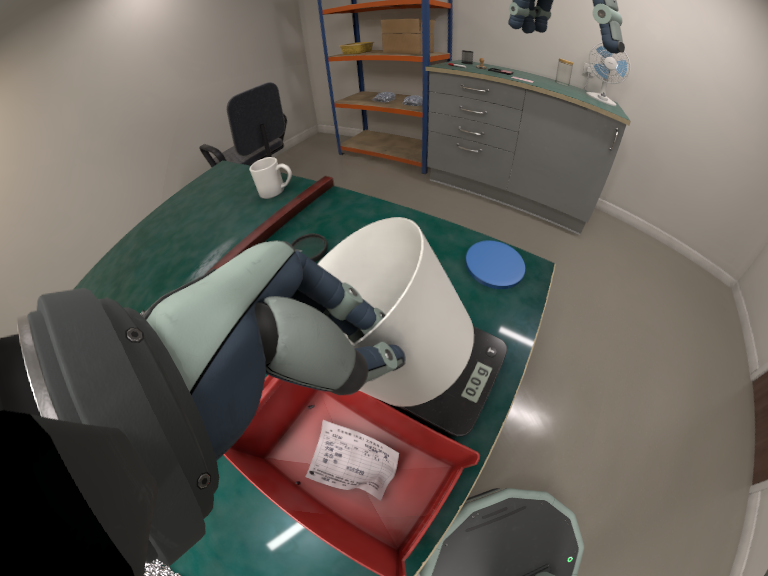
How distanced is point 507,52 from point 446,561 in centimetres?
271.3

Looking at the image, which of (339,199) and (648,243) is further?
(648,243)

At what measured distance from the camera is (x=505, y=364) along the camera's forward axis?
419 millimetres

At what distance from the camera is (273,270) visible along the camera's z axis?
9.3 centimetres

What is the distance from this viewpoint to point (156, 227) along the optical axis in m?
0.74

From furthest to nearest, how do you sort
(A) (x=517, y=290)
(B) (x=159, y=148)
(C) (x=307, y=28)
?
(C) (x=307, y=28) > (B) (x=159, y=148) > (A) (x=517, y=290)

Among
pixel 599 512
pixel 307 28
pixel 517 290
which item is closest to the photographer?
pixel 517 290

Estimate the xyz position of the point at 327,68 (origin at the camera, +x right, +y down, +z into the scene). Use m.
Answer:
(-0.458, -1.781, 1.867)

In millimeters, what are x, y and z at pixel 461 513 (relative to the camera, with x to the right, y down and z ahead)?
(224, 651, 645)

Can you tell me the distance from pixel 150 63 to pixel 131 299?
6.651 feet

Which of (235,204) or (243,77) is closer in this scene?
(235,204)

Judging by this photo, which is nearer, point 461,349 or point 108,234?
point 461,349

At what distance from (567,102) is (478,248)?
1.34m

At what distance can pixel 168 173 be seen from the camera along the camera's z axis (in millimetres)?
1761

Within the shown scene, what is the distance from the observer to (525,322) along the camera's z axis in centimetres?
46.3

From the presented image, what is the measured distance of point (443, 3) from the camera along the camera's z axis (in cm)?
128.3

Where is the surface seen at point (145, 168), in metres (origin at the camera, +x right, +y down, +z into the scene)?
(-1.817, -0.910, 1.562)

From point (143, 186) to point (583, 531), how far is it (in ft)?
10.84

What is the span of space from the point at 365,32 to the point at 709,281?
367.6cm

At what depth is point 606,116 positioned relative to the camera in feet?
3.41

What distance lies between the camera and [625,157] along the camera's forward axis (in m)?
1.48

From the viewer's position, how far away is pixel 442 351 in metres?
0.17

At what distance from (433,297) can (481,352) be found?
0.30 meters
